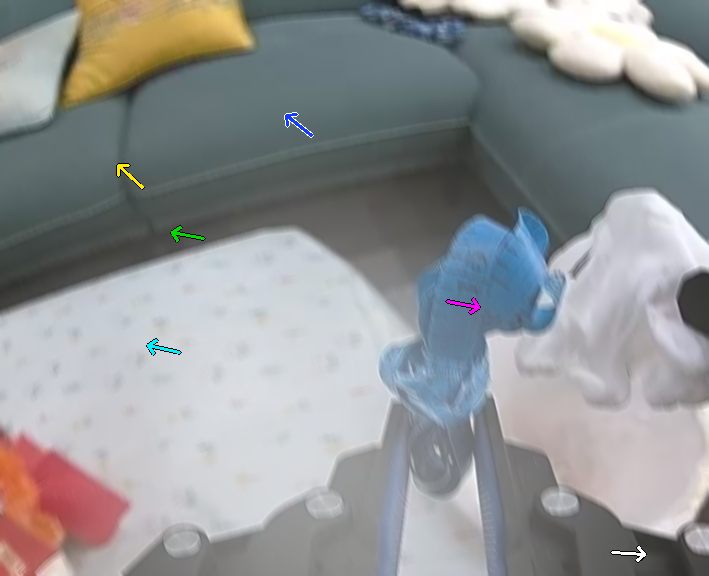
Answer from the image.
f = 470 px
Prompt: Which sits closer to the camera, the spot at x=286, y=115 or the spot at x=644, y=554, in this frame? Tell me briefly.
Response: Should be the spot at x=644, y=554.

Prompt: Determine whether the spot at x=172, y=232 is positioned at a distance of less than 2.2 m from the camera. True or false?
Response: true

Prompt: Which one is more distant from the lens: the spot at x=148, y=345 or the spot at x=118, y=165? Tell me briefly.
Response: The spot at x=118, y=165 is the farther one.

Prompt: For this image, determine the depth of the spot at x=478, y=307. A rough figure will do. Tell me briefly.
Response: Approximately 0.10 m.

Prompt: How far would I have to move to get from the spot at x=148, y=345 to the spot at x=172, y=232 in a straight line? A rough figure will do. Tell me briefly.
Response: Roughly 0.67 m in a straight line.

